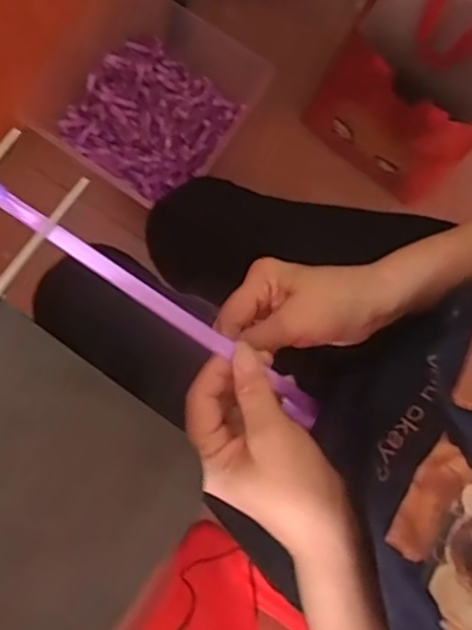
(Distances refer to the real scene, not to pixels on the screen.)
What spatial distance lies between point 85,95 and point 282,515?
0.96m

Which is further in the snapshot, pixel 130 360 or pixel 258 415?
pixel 130 360

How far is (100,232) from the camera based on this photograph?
111.2cm

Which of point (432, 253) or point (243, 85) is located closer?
point (432, 253)

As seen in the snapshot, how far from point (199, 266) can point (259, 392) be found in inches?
17.03

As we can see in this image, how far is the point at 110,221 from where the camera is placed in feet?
3.68

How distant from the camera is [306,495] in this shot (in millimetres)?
364

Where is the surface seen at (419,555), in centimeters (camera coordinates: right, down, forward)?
(8.9, 11.7, 33.4)

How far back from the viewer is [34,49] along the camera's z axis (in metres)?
1.01

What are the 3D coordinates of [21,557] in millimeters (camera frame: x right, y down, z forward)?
(-106, 119, 327)

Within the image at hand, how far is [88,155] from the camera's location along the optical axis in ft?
3.50

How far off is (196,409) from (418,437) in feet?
0.41

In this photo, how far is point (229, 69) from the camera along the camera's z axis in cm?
113.7

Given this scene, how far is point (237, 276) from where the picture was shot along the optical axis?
817 mm

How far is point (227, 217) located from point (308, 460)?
476 millimetres

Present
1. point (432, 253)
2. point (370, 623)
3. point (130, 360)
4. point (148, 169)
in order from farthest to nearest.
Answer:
point (148, 169)
point (130, 360)
point (432, 253)
point (370, 623)

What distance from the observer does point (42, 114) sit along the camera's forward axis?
3.614 feet

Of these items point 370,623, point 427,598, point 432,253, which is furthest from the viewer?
point 432,253

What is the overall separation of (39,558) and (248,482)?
0.12 meters

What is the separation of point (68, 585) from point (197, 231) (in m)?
0.53

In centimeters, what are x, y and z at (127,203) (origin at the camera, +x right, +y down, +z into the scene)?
(-18.7, -19.2, 112.7)

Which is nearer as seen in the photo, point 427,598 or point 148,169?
point 427,598

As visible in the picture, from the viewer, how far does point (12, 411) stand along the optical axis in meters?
0.34
